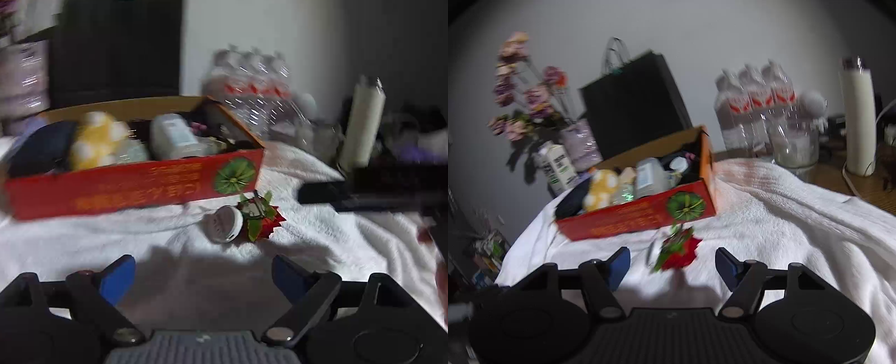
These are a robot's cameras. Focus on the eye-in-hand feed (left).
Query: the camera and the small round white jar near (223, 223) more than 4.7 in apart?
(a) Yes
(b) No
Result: (a)
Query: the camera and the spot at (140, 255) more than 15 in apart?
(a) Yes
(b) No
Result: (b)
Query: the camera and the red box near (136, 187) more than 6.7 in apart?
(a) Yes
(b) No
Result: (a)
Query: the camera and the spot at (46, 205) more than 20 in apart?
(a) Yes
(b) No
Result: (b)
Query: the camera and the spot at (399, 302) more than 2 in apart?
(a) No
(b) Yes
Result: (b)
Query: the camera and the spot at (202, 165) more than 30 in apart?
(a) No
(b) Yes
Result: (a)
